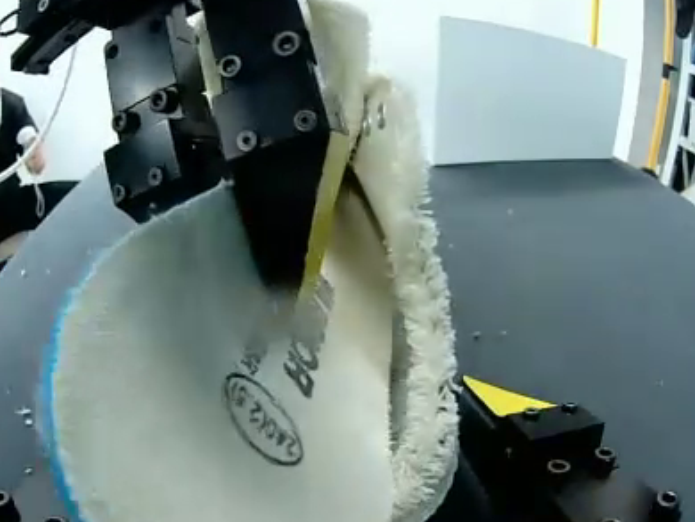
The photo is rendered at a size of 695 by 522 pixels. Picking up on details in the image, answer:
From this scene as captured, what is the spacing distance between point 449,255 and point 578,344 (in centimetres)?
9.1

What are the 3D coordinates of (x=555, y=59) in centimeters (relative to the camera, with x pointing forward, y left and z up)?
(30.6, -21.7, 20.6)

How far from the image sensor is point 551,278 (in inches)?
7.60

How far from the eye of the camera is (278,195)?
0.07m

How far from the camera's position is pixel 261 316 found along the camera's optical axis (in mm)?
65

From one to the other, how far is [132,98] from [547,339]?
0.590 ft

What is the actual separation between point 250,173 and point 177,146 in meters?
0.02

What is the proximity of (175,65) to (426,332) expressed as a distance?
0.09 meters

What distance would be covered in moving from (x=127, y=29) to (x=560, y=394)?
18.6 centimetres

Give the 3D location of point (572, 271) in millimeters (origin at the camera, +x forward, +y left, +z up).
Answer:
(197, -135, -7)

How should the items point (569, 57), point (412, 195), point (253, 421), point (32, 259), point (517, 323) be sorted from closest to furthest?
point (253, 421) → point (412, 195) → point (517, 323) → point (32, 259) → point (569, 57)

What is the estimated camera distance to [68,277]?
0.20m

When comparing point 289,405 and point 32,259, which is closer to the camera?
point 289,405

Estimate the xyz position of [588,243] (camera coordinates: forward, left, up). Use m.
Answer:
(0.224, -0.169, 0.012)

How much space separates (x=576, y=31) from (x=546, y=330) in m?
2.10

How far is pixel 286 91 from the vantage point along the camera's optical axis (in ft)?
0.20

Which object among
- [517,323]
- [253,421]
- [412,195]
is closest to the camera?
[253,421]

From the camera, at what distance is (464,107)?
317 millimetres

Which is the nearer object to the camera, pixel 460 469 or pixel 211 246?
pixel 211 246

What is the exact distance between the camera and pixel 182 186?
69 millimetres

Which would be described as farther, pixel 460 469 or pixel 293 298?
pixel 460 469

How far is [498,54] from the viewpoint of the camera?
11.47 inches

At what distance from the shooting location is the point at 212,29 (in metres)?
0.06
